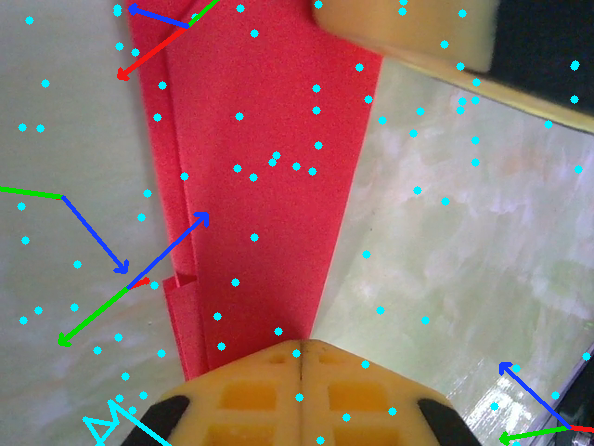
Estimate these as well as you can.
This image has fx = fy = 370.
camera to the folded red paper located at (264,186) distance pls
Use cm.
7.7 centimetres

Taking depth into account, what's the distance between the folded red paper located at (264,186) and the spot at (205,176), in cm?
1.3 centimetres

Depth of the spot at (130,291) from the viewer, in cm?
6.7 centimetres

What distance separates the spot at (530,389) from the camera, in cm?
21.7 centimetres

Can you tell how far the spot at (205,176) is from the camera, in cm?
6.9 centimetres

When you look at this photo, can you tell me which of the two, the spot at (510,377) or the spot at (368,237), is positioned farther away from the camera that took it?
the spot at (510,377)

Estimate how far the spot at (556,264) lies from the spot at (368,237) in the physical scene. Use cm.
15.4 centimetres

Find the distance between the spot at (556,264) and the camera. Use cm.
19.6 centimetres

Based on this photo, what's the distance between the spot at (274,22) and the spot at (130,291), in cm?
5.7 centimetres

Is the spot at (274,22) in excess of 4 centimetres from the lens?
yes

